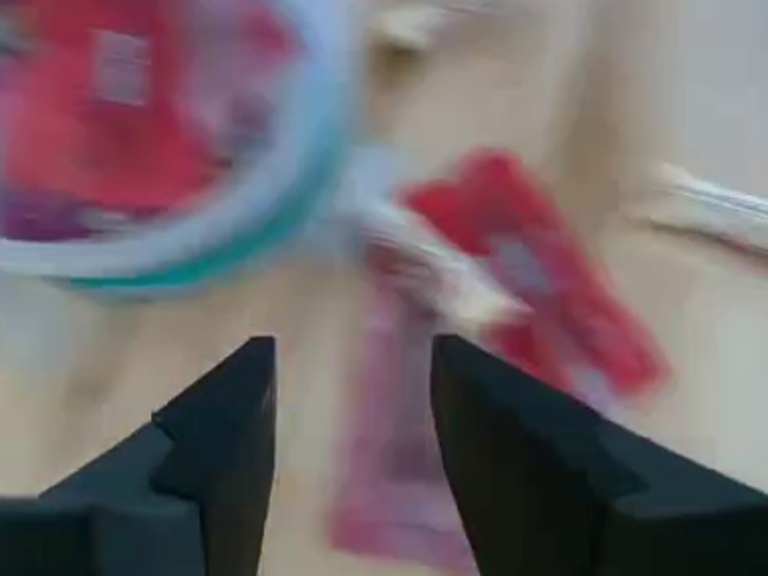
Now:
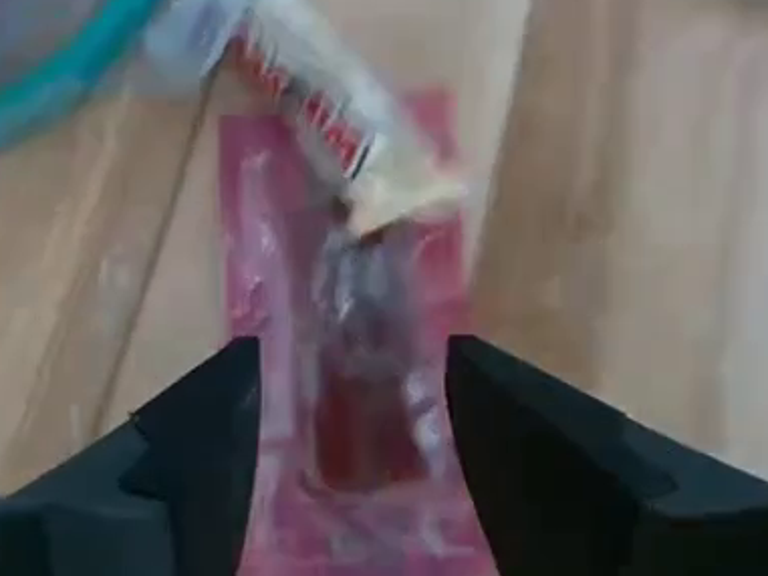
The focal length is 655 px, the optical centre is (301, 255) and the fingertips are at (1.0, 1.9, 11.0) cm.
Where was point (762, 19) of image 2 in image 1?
[673, 248]
